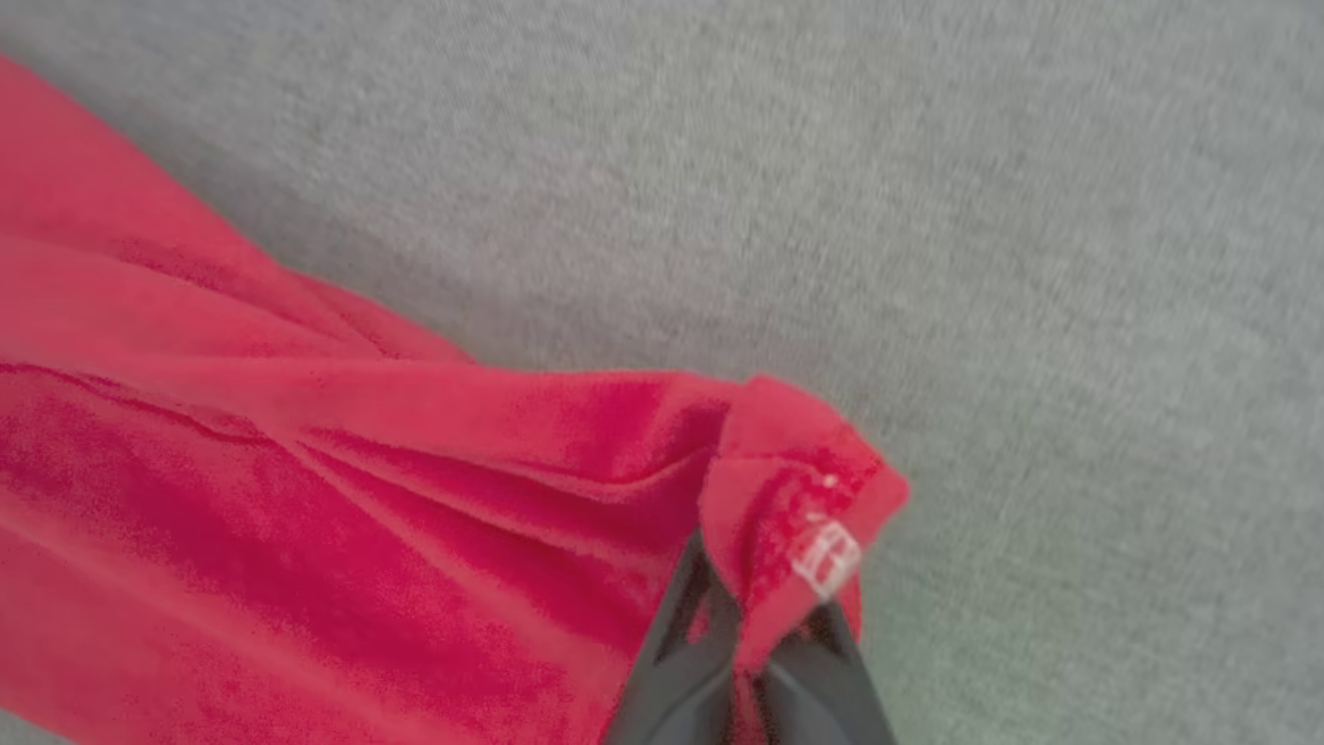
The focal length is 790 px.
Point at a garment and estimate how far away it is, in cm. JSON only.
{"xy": [274, 542], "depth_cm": 15.8}
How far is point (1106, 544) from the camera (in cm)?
16.0
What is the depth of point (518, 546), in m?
0.148
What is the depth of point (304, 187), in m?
0.172
